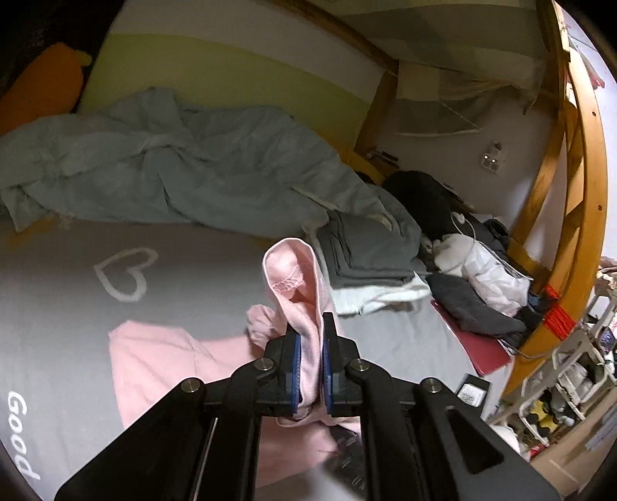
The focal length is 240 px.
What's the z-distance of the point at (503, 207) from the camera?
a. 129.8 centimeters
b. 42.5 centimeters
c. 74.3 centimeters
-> c
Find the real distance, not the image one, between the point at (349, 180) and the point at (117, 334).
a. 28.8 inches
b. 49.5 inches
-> a
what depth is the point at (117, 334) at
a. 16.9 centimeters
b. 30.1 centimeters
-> a
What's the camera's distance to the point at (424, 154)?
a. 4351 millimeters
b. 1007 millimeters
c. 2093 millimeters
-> b
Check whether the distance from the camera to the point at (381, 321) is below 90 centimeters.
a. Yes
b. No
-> a
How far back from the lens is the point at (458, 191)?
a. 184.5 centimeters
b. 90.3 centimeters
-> b
